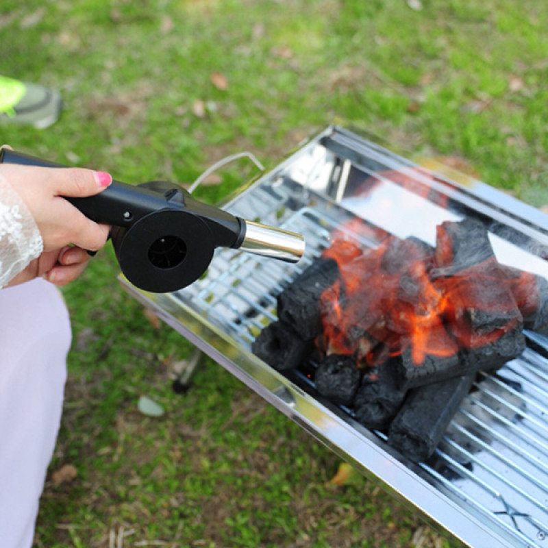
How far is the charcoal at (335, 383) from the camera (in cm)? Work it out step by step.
Edges: (347, 356), (330, 401)
True size ≈ 4.3 cm
Size in the image = √((347 − 330)² + (401 − 356)²) = 48 px
Focal length ≈ 840 px
Distance = focal length × true size ÷ size in the image = 840 × 4.3 ÷ 48 = 75.2 cm
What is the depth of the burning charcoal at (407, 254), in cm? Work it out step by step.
Edges: (381, 257), (433, 253)
True size ≈ 4.9 cm
Size in the image = √((433 − 381)² + (257 − 253)²) = 52 px
Distance = focal length × true size ÷ size in the image = 840 × 4.9 ÷ 52 = 79.2 cm
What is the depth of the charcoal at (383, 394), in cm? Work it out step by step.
Edges: (398, 357), (369, 429)
True size ≈ 7.0 cm
Size in the image = √((398 − 369)² + (429 − 357)²) = 78 px
Distance = focal length × true size ÷ size in the image = 840 × 7.0 ÷ 78 = 75.4 cm
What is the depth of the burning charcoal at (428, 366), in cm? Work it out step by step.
Edges: (397, 370), (458, 354)
True size ≈ 5.6 cm
Size in the image = √((458 − 397)² + (370 − 354)²) = 63 px
Distance = focal length × true size ÷ size in the image = 840 × 5.6 ÷ 63 = 74.7 cm
